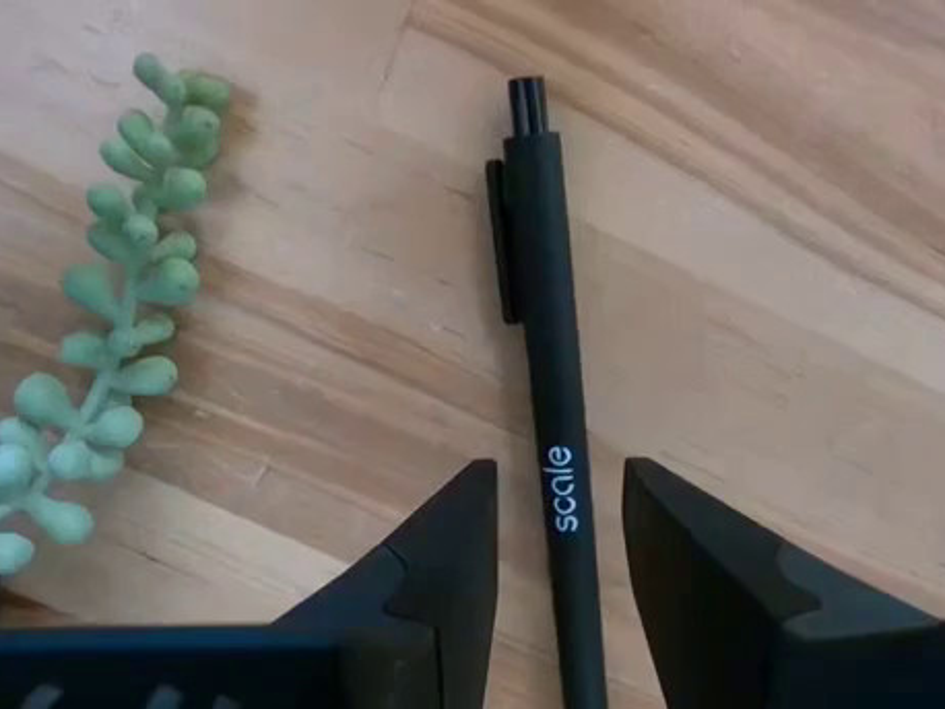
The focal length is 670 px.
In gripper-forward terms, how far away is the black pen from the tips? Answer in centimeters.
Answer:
2.5
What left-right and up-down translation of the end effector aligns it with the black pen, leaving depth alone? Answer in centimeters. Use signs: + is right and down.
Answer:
(-0.7, -4.5)
